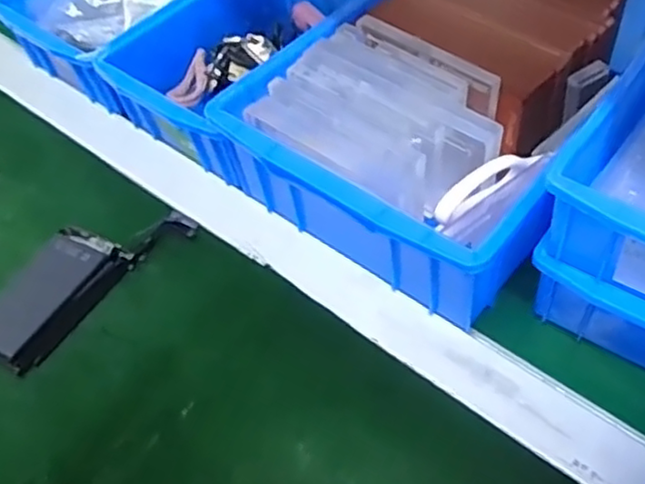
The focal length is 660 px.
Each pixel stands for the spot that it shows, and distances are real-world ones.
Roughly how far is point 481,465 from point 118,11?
47.4cm

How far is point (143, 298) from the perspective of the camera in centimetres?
43.6

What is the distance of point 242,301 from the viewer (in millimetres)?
422

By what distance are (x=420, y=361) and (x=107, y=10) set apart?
0.41 m

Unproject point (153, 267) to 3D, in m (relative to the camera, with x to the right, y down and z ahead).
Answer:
(-0.109, 0.017, 0.448)

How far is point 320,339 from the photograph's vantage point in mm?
398

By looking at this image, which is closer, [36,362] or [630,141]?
[630,141]

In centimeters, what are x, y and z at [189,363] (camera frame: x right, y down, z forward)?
(-7.8, 7.3, 40.2)

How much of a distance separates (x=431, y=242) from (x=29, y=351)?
0.800 ft

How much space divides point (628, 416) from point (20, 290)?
0.37 m

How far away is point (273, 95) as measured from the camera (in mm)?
436

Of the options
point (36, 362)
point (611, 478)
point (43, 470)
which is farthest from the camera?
point (36, 362)

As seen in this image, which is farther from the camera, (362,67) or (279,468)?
(362,67)

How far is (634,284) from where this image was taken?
1.027 ft

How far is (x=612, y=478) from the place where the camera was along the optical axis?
12.63 inches

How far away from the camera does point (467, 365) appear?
37.2cm

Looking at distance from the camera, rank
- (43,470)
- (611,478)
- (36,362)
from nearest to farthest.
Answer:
1. (611,478)
2. (43,470)
3. (36,362)

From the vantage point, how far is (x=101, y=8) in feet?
1.93

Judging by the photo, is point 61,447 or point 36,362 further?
point 36,362

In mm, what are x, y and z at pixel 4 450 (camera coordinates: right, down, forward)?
(-172, 115, 377)

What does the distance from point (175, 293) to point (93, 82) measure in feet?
0.67

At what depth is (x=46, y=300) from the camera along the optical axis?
41.3cm

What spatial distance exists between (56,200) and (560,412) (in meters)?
0.37
